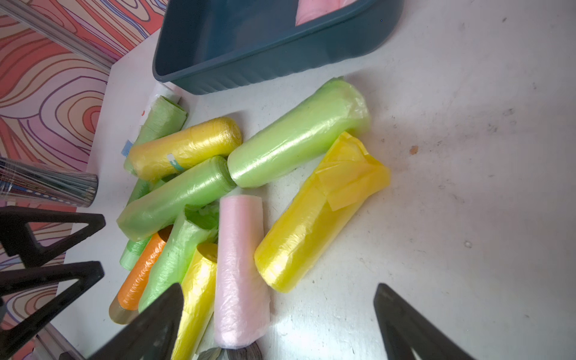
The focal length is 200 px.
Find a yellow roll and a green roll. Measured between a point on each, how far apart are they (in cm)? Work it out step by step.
Yellow roll: at (349, 175), depth ≈ 16.4 cm
Green roll: at (302, 134), depth ≈ 19.8 cm
Offset across the image ≈ 5.1 cm
Depth offset = 19.8 - 16.4 = 3.4 cm
Distance = sqrt(offset across the image^2 + depth offset^2) = sqrt(5.1^2 + 3.4^2) = 6.1 cm
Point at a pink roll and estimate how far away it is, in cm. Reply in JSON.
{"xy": [243, 295], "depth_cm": 19.6}
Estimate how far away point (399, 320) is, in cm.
7.7
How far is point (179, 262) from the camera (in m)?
0.240
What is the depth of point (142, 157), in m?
0.293
